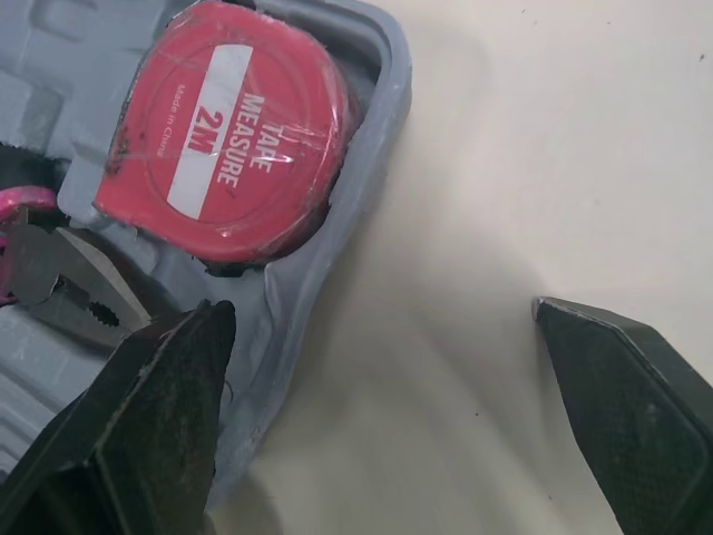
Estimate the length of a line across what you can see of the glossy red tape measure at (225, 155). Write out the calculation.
Actual size ≈ 4.8 cm
Edges: (188, 252), (277, 20)
Size in pixels = sqrt((277 - 188)^2 + (252 - 20)^2) = 248 px
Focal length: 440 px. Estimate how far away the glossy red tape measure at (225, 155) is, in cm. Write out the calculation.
Distance = focal length * actual size / size in pixels = 440 * 4.8 / 248 = 8.5 cm
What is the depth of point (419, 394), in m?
0.101
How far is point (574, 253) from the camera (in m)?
0.097
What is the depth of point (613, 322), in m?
0.074
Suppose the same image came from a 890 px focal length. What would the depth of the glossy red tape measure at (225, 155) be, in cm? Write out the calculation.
Distance = focal length * actual size / size in pixels = 890 * 4.8 / 248 = 17.2 cm
